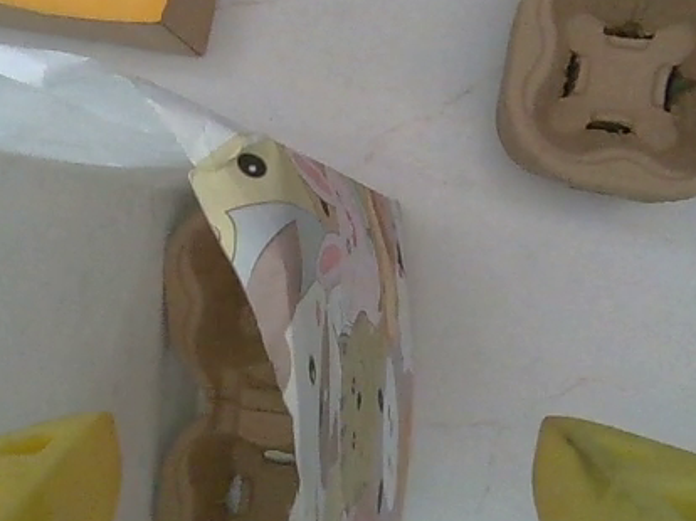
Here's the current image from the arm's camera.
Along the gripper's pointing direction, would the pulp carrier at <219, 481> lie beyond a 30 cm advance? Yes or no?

no

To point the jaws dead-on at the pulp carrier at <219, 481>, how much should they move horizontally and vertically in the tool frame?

It's 58 mm left and 224 mm down in the gripper's frame.

